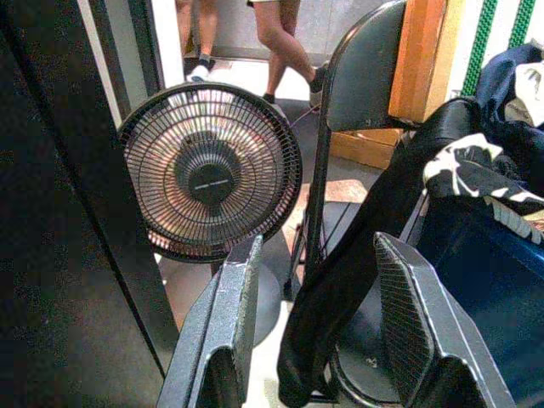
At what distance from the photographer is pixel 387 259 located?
99mm

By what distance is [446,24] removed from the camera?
0.37 metres

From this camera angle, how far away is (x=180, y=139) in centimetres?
56.4

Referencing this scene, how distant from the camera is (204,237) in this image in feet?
2.18

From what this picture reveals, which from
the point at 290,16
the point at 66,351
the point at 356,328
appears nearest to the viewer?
the point at 66,351

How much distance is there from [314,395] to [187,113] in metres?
0.53

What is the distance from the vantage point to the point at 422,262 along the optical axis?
0.09m

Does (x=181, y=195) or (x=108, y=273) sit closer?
(x=108, y=273)

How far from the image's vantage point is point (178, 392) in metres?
0.06

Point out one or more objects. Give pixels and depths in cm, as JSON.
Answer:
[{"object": "fan", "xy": [208, 169], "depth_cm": 59.5}]

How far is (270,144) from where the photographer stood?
609 millimetres

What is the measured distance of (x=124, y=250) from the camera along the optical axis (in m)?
0.46

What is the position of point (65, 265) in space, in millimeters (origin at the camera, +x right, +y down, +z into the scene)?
(-200, 59, 327)

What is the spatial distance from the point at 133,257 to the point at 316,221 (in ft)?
0.91

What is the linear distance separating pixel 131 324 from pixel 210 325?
0.48 metres

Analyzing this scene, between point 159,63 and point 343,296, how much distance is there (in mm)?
910

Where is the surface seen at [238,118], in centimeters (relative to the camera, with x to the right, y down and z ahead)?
(-6.3, -13.9, 57.5)

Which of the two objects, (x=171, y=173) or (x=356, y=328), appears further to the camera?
(x=171, y=173)
